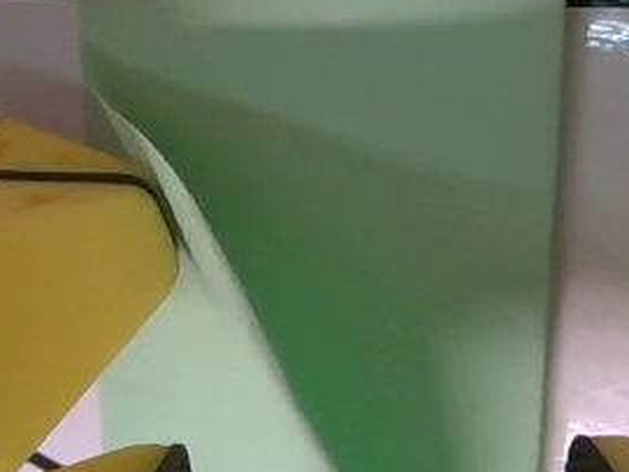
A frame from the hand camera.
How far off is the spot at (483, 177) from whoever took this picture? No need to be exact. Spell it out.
Twelve centimetres.

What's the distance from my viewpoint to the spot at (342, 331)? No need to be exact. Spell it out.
Fourteen centimetres.

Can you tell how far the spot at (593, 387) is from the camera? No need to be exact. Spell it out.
Eleven centimetres.

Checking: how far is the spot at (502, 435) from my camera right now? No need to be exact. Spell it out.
Twelve centimetres.

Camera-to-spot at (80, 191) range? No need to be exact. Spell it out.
Twelve centimetres.

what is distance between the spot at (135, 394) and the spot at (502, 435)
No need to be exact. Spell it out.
Eight centimetres.

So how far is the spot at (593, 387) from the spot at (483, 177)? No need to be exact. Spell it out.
Three centimetres.

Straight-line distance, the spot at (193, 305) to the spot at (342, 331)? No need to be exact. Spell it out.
Three centimetres.

